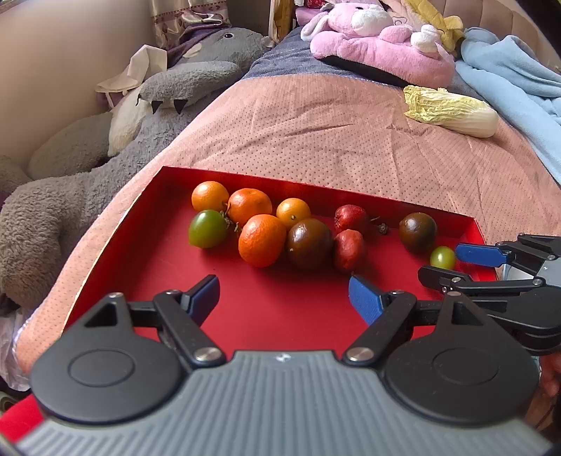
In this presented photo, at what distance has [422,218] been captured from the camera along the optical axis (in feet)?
0.703

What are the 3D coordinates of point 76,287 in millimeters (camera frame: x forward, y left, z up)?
(179, 195, -67)

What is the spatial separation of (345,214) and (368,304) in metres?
0.112

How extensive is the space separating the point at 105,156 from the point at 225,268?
0.795 m

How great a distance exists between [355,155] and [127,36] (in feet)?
4.208

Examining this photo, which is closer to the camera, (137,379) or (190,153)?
(137,379)

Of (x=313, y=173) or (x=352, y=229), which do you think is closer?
(x=352, y=229)

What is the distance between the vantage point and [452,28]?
2.409 feet

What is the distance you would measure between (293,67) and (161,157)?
41.2 cm

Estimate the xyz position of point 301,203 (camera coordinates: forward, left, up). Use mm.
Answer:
(219, -13, 10)

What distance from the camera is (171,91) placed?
0.638 m

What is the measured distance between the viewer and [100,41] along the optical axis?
2.408ft

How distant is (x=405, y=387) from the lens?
42mm

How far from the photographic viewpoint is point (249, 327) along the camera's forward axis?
0.573 ft

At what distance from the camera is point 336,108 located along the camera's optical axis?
0.395 meters

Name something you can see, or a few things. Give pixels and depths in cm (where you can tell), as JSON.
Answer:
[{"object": "blue blanket", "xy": [518, 80]}, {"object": "pink bedspread", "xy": [315, 122], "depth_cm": 35.4}, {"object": "napa cabbage", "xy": [452, 110], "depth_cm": 37.8}, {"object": "red tray", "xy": [168, 266], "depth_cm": 19.9}]

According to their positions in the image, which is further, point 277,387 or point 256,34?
point 256,34

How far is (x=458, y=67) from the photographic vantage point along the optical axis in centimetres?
79.6
